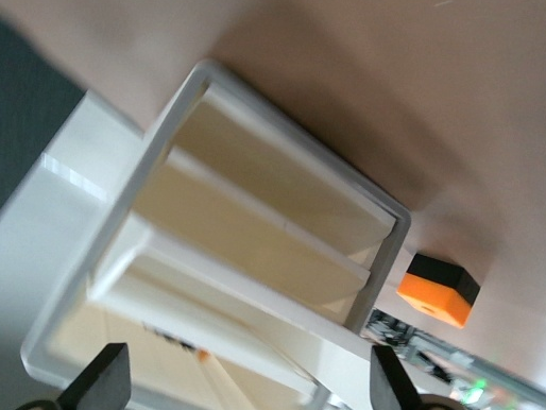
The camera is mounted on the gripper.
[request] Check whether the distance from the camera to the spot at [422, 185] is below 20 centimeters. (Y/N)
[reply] N
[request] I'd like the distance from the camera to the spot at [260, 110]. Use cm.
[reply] It's 38.5 centimeters away.
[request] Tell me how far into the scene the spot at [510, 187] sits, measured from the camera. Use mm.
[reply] Close to 305 millimeters.
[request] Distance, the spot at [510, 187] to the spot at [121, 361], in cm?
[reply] They're about 29.0 centimeters apart.
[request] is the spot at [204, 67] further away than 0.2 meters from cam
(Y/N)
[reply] Y
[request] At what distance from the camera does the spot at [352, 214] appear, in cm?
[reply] 46.6 centimeters.
